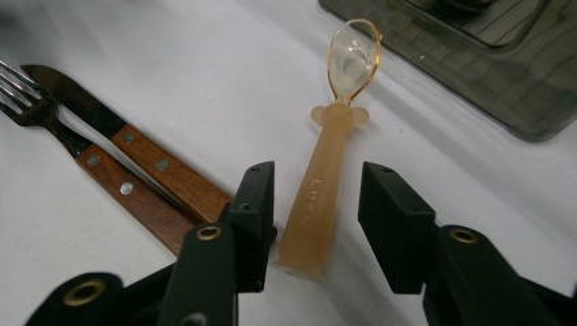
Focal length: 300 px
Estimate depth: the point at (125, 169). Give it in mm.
Close to 139mm.

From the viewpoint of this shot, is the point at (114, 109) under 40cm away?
Yes

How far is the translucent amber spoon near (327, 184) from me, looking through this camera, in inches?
Estimated at 4.7in.

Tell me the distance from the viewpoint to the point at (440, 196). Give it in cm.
Close to 12.4cm.

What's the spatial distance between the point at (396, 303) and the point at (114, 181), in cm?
The distance is about 13.0cm.

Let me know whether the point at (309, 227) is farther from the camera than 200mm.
No

